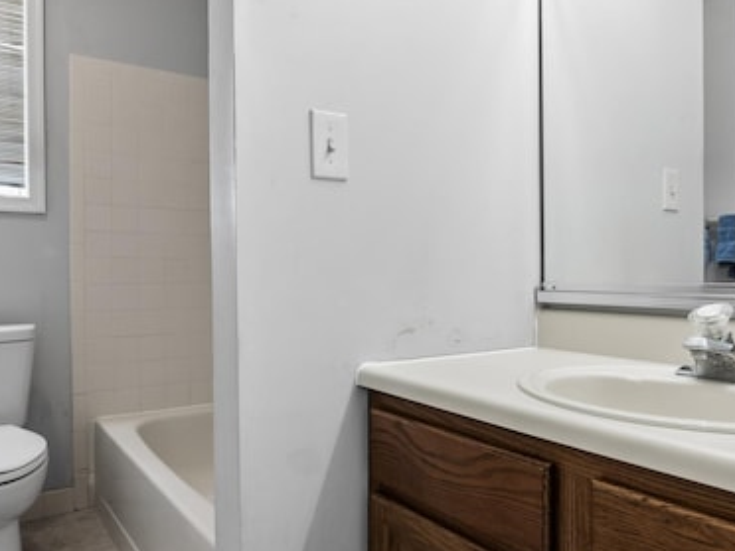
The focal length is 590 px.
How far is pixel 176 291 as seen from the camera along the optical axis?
8.54ft

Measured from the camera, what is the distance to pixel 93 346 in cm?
240

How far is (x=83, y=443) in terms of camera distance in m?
2.37

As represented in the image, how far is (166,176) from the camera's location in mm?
2577

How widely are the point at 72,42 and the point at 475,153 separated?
1.93 metres

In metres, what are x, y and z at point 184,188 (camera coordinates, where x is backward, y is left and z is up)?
(-2.62, 0.84, 0.40)

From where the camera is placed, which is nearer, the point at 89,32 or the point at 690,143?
the point at 690,143

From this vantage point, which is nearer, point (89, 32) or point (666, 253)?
point (666, 253)

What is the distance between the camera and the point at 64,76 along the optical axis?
233 cm

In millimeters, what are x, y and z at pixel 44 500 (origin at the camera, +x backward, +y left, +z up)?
(-2278, 1293, -899)

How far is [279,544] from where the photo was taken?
1.02 metres

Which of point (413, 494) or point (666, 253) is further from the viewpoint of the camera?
point (666, 253)

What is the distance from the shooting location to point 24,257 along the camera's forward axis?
2247 mm

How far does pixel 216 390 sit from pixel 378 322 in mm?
326

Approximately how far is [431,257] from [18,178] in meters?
1.89

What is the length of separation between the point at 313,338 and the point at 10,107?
1.95m

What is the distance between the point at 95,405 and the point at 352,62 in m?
1.96

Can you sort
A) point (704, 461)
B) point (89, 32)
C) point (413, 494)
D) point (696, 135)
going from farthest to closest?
point (89, 32)
point (696, 135)
point (413, 494)
point (704, 461)

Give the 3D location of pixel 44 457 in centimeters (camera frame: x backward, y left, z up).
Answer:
(-174, 99, -56)

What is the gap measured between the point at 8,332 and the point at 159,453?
77 cm

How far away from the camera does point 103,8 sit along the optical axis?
2.41 metres

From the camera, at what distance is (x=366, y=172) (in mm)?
1111

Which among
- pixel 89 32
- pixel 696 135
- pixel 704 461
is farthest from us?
pixel 89 32
